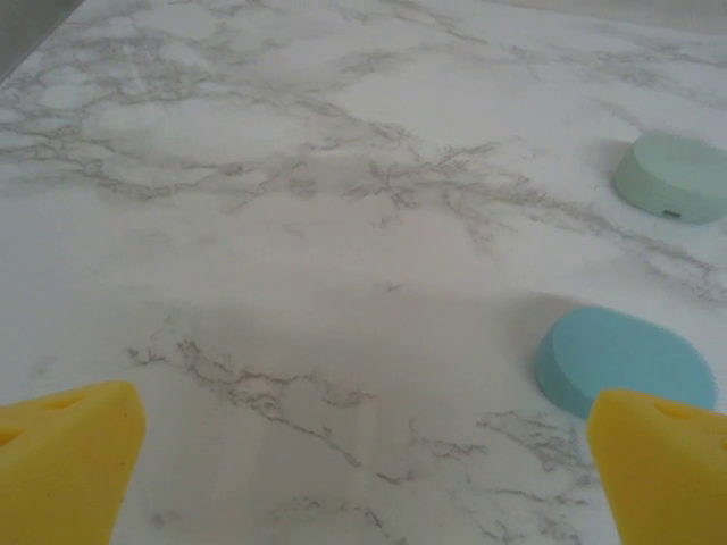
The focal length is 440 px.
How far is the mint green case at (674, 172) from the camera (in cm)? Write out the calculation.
Physical size ≈ 4.4 cm
Edge pixels: (664, 216), (684, 136)
Size in the image = √((684 − 664)² + (216 − 136)²) = 82 px
Depth = focal length × physical size ÷ size in the image = 440 × 4.4 ÷ 82 = 23.6 cm
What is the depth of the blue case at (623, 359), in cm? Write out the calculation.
Physical size ≈ 6.1 cm
Edge pixels: (533, 368), (699, 353)
Size in the image = √((699 − 533)² + (368 − 353)²) = 167 px
Depth = focal length × physical size ÷ size in the image = 440 × 6.1 ÷ 167 = 16.1 cm
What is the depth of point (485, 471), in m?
0.158
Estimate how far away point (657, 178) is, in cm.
21.6
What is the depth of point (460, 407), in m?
0.170
